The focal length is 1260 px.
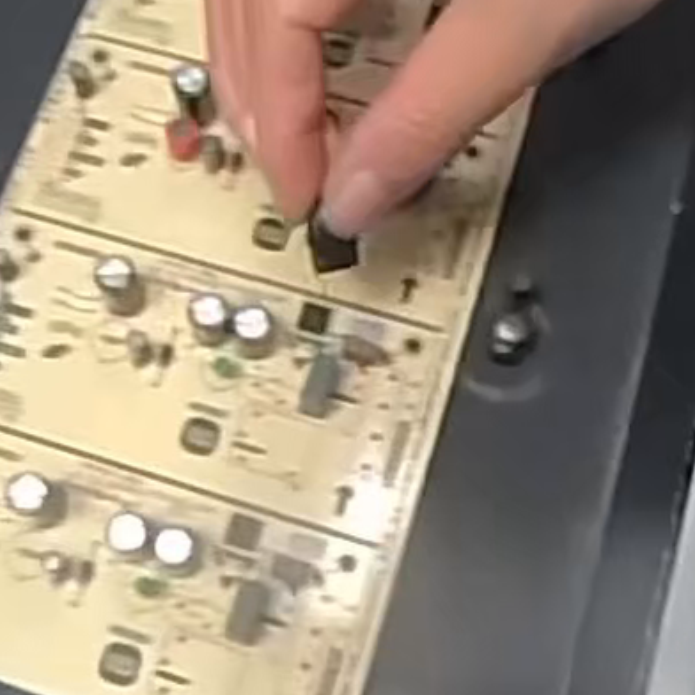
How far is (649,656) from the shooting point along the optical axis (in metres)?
0.298

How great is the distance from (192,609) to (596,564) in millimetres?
96

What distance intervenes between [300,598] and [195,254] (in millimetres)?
93

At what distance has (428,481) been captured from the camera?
308 millimetres

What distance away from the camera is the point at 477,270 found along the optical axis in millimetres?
325

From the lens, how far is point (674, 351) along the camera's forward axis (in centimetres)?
32.2

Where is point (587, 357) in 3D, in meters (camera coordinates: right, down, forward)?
(0.059, 0.002, 0.319)

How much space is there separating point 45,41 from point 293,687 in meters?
0.192

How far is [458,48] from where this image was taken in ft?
0.838

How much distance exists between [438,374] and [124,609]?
9.5cm

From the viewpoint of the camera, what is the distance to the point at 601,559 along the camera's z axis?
0.304 metres

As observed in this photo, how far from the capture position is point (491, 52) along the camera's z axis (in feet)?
0.836

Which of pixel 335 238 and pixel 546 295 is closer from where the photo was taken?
pixel 335 238

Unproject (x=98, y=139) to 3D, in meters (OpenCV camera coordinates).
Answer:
(-0.068, -0.057, 0.336)

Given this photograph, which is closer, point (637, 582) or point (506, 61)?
point (506, 61)

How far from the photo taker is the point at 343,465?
30.8cm

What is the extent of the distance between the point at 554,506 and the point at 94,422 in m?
0.114

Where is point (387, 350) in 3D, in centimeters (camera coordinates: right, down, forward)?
(1.0, 0.1, 31.8)

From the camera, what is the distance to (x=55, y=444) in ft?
1.011

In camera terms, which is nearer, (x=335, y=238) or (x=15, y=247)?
(x=335, y=238)

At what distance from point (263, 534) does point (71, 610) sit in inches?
1.92
